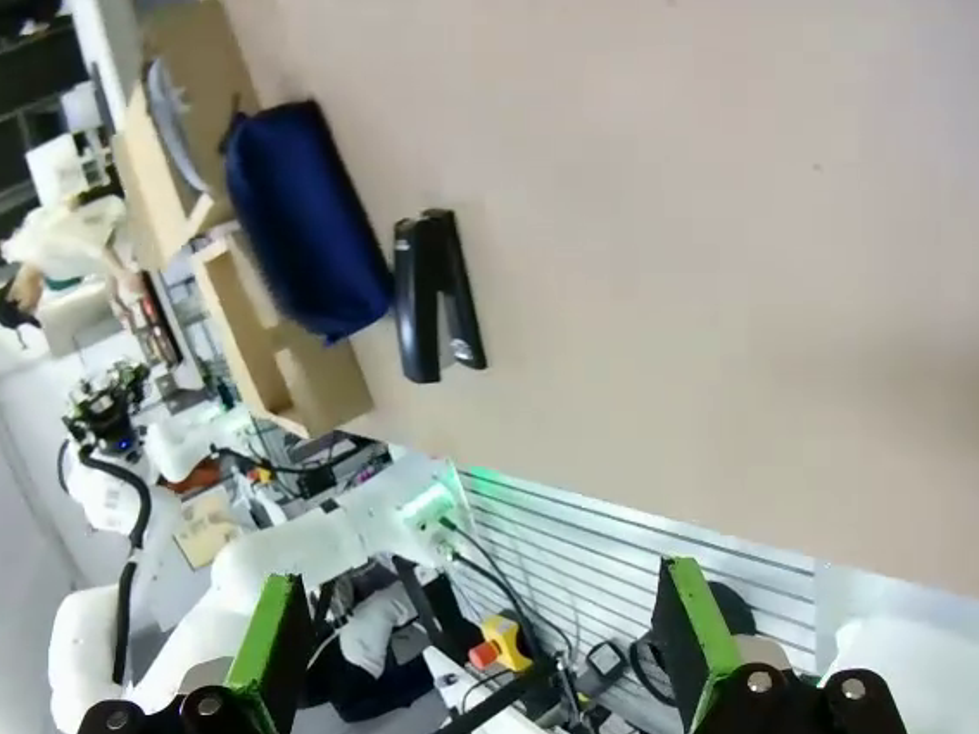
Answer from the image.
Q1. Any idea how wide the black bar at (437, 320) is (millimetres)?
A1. 54 mm

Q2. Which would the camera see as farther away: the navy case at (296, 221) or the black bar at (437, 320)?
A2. the navy case

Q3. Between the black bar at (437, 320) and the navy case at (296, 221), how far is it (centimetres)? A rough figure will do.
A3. 17 cm

